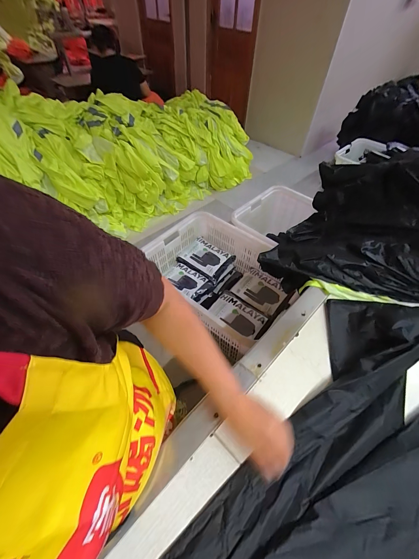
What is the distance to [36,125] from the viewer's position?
1.528 meters

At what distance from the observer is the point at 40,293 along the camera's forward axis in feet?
0.520

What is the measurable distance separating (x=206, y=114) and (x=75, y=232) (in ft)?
7.947

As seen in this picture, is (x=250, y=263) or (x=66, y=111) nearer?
(x=250, y=263)

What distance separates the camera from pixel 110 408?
21.2cm

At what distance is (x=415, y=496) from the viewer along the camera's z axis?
35.1cm

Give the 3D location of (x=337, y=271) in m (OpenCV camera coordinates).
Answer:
(0.332, -0.022, 0.627)

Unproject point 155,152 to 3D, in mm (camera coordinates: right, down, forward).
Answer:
(-415, -985, 1879)

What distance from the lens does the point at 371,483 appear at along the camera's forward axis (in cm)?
36.0

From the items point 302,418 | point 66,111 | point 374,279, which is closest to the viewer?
point 302,418

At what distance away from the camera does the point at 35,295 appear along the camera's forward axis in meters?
0.156

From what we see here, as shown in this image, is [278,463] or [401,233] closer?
[278,463]

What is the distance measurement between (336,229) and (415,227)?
6.96 inches

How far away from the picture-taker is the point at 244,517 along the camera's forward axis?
1.146ft

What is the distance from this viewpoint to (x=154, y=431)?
368 mm

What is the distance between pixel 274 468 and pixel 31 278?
40.3cm

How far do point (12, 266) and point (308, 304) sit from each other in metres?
0.579

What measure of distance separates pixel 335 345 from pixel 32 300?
0.556m

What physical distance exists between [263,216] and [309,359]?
4.575ft

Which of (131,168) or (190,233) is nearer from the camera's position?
(190,233)

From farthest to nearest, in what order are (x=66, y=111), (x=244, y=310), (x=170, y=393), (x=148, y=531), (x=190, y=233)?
(x=66, y=111) > (x=190, y=233) > (x=244, y=310) > (x=170, y=393) > (x=148, y=531)

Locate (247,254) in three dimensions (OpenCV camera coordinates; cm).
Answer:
(23.5, -15.6, 150.7)

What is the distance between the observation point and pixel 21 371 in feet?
0.470
